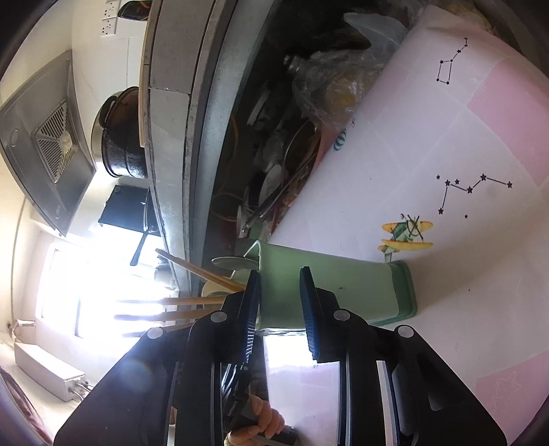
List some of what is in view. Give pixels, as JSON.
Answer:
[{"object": "range hood", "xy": [45, 144]}, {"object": "chopsticks", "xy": [192, 302]}]

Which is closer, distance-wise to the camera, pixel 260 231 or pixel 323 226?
pixel 323 226

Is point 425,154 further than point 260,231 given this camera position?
No

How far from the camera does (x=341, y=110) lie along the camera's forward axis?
327mm

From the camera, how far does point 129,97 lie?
0.373 metres

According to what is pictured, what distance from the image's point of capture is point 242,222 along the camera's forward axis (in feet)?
2.948

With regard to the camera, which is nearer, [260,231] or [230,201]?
[260,231]

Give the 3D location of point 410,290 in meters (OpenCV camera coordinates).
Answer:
(0.116, 0.058, 0.157)

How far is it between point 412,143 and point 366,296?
16.0cm

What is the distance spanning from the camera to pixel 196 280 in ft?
3.283

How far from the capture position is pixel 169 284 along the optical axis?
143.6 centimetres

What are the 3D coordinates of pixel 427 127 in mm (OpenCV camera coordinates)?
(147, -99, 157)

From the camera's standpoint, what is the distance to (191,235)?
0.539 meters

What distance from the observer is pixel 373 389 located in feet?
0.140

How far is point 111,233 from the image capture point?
1.161m

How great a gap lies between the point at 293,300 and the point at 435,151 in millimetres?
180

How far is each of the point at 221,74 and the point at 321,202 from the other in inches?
9.86

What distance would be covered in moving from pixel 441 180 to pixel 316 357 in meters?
0.174
